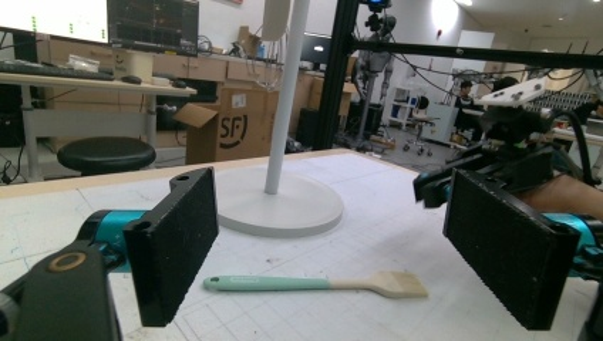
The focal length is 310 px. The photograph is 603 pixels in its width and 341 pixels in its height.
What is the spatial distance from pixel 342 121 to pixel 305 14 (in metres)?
3.380

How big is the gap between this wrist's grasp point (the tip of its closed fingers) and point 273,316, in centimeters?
16.7

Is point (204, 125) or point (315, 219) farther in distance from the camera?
point (204, 125)

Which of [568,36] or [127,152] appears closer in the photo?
[127,152]

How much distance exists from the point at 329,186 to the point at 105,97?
2035mm

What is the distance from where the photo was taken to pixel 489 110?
1.009 feet

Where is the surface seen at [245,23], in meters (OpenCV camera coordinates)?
(-0.612, -1.593, 3.340)

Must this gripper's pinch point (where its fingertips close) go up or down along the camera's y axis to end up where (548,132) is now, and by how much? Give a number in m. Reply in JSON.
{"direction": "up", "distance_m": 0.041}

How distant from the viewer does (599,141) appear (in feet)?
7.738

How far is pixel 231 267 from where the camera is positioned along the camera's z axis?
0.938 ft

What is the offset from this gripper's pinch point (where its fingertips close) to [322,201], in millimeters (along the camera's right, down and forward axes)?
(19, 37, 326)

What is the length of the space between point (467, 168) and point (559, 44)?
5.560 metres

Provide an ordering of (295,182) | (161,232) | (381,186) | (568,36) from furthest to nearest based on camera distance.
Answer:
(568,36) > (381,186) > (295,182) > (161,232)

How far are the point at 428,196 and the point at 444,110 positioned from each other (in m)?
4.866

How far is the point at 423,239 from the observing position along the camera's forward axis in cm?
40.0

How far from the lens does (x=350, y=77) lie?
3638mm

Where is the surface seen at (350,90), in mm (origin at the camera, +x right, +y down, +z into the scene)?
(556, -909, 3514)

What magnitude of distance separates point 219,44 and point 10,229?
3.251 metres

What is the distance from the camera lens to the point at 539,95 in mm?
281

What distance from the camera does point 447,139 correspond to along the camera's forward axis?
4.726 m

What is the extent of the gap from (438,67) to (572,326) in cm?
473.5

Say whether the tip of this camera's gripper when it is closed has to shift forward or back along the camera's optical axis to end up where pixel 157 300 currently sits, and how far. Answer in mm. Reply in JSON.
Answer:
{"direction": "back", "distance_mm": 46}

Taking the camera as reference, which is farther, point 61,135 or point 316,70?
point 316,70

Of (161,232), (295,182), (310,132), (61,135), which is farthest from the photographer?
(310,132)

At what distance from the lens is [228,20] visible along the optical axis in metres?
3.187

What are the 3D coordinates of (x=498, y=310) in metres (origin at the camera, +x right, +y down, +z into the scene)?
(0.184, 0.131, 0.285)

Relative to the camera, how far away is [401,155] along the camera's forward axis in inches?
143.88
